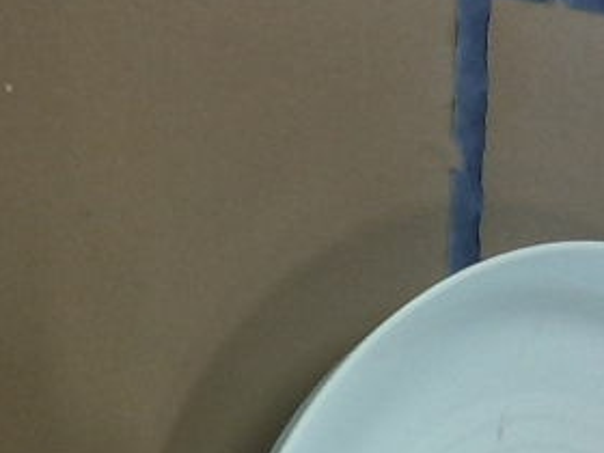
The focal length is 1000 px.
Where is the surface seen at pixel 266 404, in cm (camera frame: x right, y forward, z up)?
(-0.8, 21.7, -3.9)

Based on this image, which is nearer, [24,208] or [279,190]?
[24,208]

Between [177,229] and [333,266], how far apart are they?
0.038 meters

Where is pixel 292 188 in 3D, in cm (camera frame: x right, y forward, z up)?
(-0.2, 22.2, 0.8)

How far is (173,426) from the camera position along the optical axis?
20.6 cm

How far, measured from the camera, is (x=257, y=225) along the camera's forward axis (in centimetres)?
21.8

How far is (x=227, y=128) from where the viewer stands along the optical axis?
0.705 feet

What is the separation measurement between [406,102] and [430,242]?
3.3cm

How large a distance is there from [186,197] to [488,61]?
3.36 inches

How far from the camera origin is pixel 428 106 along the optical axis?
0.240 m

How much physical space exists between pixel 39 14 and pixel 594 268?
137mm

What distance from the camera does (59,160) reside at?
19.7cm

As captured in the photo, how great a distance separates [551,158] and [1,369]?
144 mm

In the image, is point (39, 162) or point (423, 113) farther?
point (423, 113)

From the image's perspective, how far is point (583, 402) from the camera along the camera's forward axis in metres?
0.252

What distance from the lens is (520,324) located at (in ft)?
0.782

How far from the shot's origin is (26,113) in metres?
0.195

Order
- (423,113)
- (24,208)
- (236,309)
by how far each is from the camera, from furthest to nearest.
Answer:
(423,113), (236,309), (24,208)

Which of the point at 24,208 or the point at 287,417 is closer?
the point at 24,208

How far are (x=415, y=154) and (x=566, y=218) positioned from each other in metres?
0.047

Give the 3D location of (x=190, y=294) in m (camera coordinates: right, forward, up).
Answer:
(-0.023, 0.210, -0.014)

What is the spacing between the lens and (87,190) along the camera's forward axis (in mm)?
200

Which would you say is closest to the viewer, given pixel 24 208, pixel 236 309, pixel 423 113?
pixel 24 208
